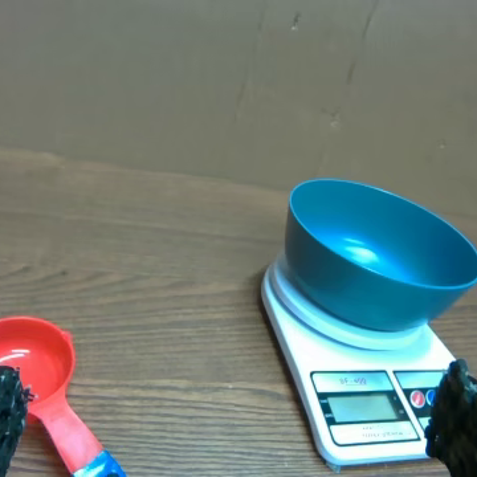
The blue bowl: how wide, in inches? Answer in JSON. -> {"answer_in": 5.4}
